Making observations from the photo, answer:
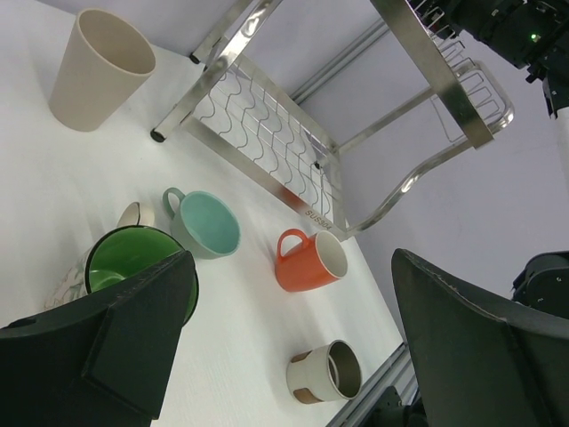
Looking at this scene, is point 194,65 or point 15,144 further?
point 194,65

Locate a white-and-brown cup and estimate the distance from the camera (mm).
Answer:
[322, 372], 457 mm

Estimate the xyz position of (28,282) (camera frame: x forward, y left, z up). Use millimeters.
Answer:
(324, 245, -64)

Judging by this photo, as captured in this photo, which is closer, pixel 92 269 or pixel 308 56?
pixel 92 269

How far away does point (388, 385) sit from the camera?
67.2 centimetres

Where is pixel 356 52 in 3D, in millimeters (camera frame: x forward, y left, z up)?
(892, -175, 416)

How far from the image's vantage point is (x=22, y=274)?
32.3cm

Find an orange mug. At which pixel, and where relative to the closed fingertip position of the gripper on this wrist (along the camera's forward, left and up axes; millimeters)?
[309, 260], offset (379, -31, -51)

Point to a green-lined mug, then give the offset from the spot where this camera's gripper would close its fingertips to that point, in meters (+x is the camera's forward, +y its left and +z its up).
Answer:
[133,253], offset (0.196, 0.156, -0.021)

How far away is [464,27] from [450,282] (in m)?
0.46

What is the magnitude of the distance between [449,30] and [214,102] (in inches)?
14.74

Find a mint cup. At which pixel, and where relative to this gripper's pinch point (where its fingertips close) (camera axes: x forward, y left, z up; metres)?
[206,222], offset (0.342, 0.117, 0.007)

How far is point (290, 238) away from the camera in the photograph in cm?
66.5

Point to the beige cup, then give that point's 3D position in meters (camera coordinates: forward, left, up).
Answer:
[100, 67], at (0.354, 0.195, 0.151)

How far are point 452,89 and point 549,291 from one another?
278 millimetres

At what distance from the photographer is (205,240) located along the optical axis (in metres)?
0.49

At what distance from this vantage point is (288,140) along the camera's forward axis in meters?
0.73

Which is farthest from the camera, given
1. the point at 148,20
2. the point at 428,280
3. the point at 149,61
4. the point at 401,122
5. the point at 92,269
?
the point at 401,122

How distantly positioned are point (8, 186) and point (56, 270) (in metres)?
0.10

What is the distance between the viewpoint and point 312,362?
47.8cm

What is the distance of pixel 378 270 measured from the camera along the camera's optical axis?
0.89m

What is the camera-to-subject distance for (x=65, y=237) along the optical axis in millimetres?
366

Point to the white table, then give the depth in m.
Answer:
(53,178), 0.385 m
